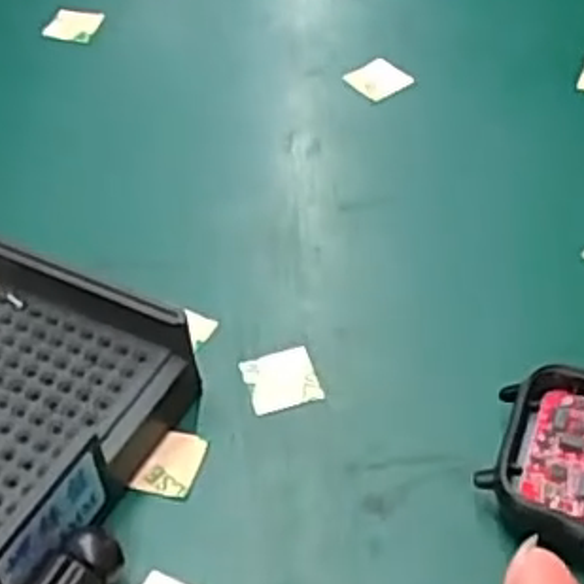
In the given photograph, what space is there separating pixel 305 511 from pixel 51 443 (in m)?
0.05

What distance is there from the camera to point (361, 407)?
229mm

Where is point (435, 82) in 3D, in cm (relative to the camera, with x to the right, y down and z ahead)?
(4.2, -6.1, 30.8)

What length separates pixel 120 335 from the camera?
22.7 cm

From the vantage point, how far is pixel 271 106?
30.3cm

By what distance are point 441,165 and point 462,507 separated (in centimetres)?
10.4

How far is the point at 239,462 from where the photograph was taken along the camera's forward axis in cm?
22.1

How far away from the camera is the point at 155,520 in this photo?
0.21m

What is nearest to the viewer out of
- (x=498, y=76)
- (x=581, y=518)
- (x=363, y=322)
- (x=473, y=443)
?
(x=581, y=518)

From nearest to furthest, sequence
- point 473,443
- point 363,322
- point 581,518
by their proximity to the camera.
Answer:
point 581,518
point 473,443
point 363,322

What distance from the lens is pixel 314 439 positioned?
8.77 inches

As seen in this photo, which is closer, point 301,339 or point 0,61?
point 301,339

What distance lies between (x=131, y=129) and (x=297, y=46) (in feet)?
0.20

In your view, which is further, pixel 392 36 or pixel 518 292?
pixel 392 36

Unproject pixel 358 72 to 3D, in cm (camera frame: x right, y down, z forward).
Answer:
(1.9, -6.4, 31.2)

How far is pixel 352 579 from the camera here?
0.20 meters

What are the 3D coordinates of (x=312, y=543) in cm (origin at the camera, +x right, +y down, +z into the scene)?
(0.4, 4.8, 20.6)

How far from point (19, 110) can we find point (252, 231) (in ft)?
0.27

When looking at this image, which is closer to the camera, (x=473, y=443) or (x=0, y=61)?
(x=473, y=443)

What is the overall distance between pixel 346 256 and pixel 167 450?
6.8 centimetres

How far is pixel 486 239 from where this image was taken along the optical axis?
10.33 inches

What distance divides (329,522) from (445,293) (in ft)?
0.23

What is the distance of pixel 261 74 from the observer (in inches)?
12.43
